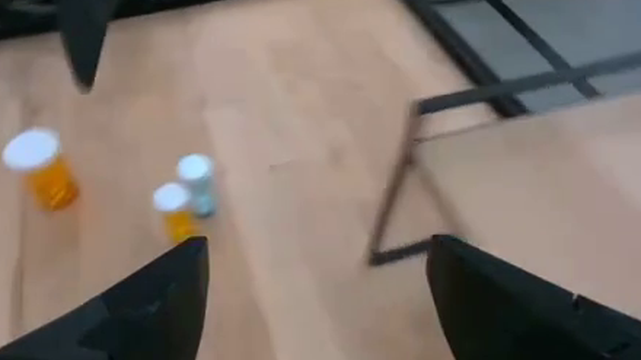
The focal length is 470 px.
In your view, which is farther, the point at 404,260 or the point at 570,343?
the point at 404,260

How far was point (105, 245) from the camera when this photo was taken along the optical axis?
400 millimetres

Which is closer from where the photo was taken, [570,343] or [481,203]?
[570,343]

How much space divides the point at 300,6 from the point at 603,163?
1.502 feet

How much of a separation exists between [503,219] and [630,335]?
0.206m

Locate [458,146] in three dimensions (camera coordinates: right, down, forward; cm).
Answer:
(8.2, -2.0, 29.5)

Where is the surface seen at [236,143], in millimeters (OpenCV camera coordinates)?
(-87, -38, 481)

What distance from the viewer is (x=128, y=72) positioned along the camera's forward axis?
0.542 meters

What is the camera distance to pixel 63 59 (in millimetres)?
552

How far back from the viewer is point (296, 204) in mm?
440

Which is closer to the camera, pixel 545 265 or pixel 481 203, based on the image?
pixel 545 265

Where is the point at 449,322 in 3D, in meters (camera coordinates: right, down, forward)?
(0.026, 0.029, 0.099)

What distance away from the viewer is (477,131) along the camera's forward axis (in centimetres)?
30.3

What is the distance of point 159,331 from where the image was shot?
0.072 metres

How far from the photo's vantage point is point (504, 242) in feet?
0.837

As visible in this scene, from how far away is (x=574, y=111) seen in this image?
1.050ft

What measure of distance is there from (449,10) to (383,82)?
5.873 ft

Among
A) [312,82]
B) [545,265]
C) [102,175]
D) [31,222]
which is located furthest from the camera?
[312,82]

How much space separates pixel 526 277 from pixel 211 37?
57.1 cm

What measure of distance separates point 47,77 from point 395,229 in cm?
43.7

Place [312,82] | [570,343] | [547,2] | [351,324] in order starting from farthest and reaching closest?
[547,2] > [312,82] > [351,324] > [570,343]

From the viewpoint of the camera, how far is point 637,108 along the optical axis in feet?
1.066

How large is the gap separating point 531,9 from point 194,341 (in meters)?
2.422
